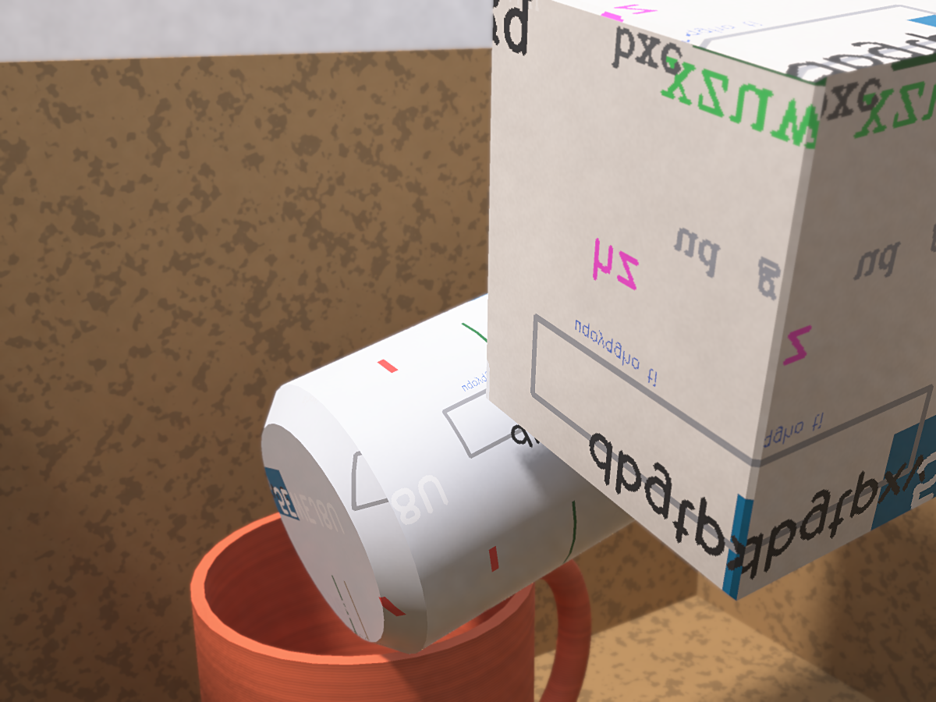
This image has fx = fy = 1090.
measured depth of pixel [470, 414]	20.8 cm
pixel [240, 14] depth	237.2 cm
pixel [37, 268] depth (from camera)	27.3 cm
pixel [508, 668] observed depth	24.2 cm
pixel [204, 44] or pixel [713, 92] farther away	pixel [204, 44]
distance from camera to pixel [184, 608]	31.8 cm
